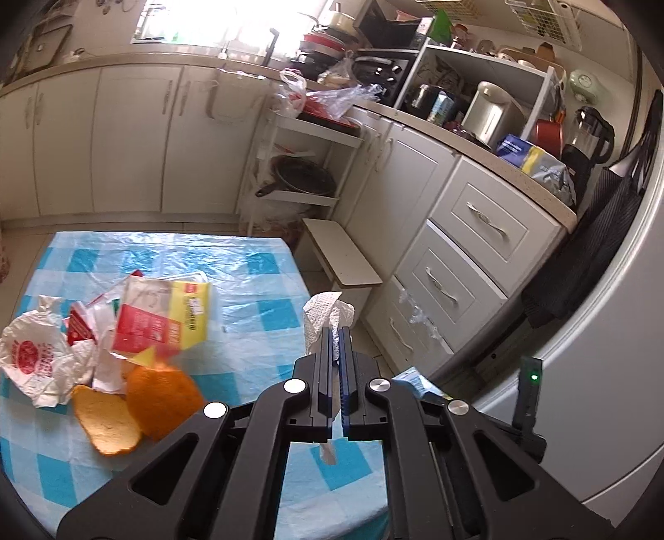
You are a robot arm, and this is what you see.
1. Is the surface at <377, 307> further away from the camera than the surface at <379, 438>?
Yes.
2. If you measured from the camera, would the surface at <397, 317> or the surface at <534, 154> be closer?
The surface at <534, 154>.
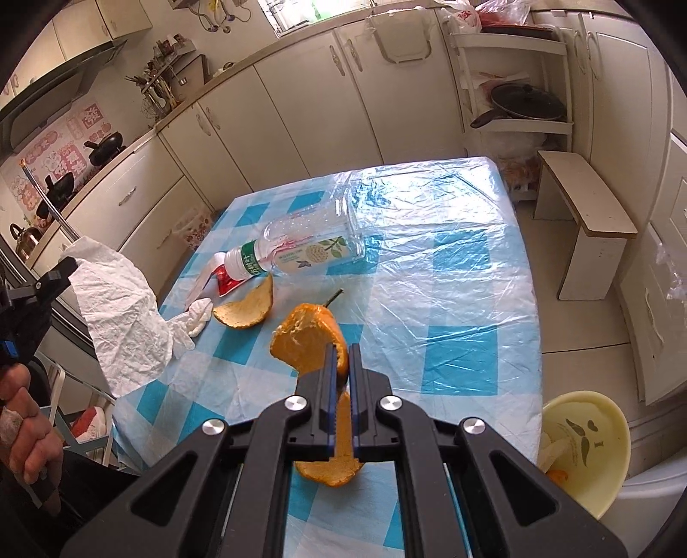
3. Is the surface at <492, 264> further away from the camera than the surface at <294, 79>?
No.
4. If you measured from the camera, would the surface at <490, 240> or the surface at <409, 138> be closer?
The surface at <490, 240>.
